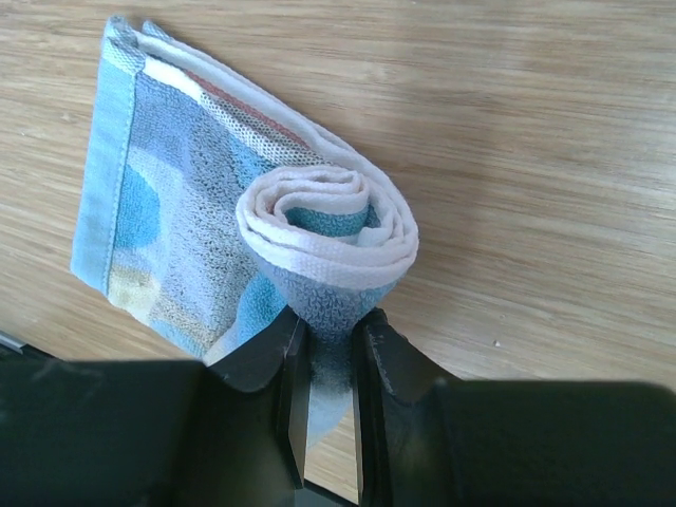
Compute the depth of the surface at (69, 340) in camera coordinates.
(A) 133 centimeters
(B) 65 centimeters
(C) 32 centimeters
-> (C)
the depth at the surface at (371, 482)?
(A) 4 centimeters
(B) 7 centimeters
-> (B)
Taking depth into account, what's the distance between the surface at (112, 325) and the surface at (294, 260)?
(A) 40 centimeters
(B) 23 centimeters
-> (B)
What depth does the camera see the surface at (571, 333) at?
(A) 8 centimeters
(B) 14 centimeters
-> (B)
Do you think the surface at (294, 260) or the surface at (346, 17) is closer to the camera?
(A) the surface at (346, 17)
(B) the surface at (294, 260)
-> (B)
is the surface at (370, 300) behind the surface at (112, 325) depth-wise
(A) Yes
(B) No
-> (B)
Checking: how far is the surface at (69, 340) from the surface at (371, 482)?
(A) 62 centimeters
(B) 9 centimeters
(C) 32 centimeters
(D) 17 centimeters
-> (C)
